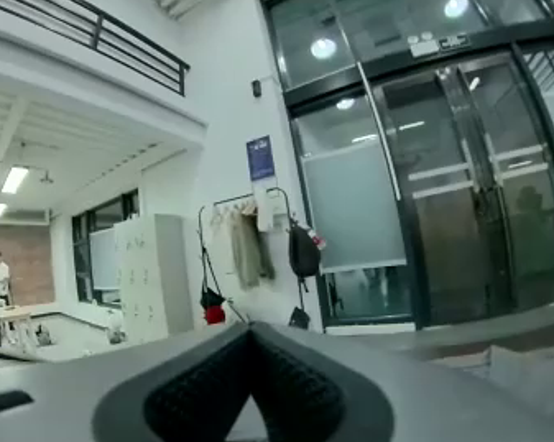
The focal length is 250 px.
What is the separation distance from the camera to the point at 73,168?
10.297ft

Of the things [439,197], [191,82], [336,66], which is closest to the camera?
[439,197]

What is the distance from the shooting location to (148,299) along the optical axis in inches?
103.02

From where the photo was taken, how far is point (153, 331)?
8.469 ft

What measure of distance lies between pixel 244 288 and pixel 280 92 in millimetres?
2113

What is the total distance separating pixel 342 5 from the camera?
7.966 ft

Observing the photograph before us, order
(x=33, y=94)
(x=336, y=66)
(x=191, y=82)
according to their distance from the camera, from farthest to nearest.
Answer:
1. (x=191, y=82)
2. (x=336, y=66)
3. (x=33, y=94)

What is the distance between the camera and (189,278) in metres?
2.898

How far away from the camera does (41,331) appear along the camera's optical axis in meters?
2.964

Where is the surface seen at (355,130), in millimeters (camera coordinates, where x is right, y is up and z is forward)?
(827, 922, 2431)

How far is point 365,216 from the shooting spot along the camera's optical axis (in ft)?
7.883

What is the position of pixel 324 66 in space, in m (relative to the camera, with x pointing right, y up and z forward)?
(0.582, 1.766, 2.551)

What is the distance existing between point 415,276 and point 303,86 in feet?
7.432

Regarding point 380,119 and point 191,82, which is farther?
point 191,82

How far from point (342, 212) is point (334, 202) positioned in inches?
5.18

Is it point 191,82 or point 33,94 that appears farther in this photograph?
point 191,82

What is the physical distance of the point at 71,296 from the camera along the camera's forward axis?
189.34 inches

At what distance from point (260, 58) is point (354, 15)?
4.194 ft

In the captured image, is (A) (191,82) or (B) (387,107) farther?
(A) (191,82)

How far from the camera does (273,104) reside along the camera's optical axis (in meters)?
2.448

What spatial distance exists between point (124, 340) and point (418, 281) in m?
4.096

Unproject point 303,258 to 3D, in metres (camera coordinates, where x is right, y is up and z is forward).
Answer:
(0.210, -0.300, 1.969)

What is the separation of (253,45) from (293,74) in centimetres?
60.2
